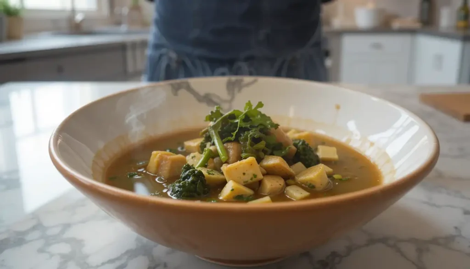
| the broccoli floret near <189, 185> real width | 1.1 inches |
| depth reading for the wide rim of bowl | 12.5 inches |
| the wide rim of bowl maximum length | 7.9 inches |
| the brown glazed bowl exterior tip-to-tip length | 7.7 inches |
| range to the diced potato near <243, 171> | 16.6 inches |
